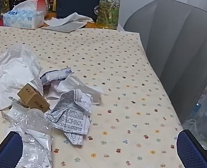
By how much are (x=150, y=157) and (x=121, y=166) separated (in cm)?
4.9

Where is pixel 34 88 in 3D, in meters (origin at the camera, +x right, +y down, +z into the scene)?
(-0.110, 0.008, 0.296)

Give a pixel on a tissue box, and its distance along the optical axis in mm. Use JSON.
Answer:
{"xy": [23, 19], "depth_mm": 615}

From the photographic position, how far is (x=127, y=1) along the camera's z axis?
3.580ft

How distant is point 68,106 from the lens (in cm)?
27.3

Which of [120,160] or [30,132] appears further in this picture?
[120,160]

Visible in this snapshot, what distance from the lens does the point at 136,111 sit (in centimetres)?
35.0

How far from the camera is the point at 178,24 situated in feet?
2.52

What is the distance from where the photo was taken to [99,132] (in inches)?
11.74

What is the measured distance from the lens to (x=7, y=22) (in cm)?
62.5

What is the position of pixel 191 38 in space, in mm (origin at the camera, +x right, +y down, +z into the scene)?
(354, -181, 701)

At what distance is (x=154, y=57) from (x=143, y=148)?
0.63 m

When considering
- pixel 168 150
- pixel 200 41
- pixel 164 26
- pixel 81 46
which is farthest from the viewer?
pixel 164 26

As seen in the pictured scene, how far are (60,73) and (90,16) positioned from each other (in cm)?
52.3

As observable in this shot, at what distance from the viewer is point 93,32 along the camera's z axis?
0.67 metres

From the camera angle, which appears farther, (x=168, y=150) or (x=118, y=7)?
(x=118, y=7)

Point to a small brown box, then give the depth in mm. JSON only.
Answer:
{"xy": [32, 97], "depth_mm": 279}

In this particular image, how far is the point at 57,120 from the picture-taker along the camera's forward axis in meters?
0.26

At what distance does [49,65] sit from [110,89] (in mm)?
158

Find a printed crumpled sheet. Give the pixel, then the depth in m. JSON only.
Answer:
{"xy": [72, 121], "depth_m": 0.265}
